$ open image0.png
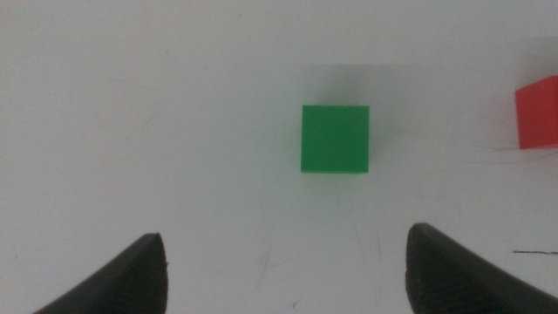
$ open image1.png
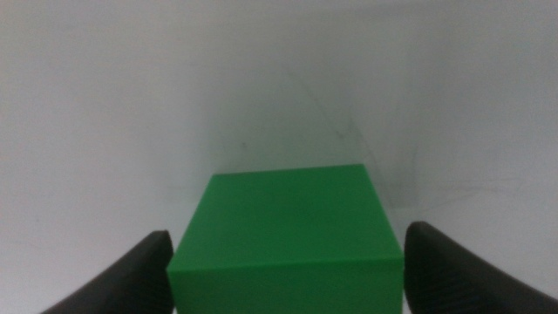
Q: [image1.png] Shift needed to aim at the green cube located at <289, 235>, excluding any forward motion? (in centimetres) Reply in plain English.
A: Centering the claw on the green cube located at <289, 235> means moving it 0.2cm to the left and 1.5cm up.
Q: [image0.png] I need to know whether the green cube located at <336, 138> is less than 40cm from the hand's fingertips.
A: yes
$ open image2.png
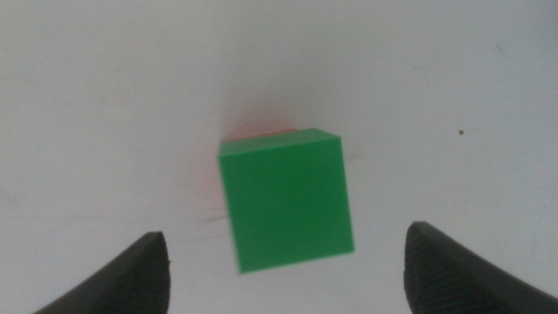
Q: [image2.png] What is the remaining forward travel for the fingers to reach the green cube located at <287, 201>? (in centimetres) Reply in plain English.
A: For the fingertips to be even with the green cube located at <287, 201>, the arm must advance 3.6cm.
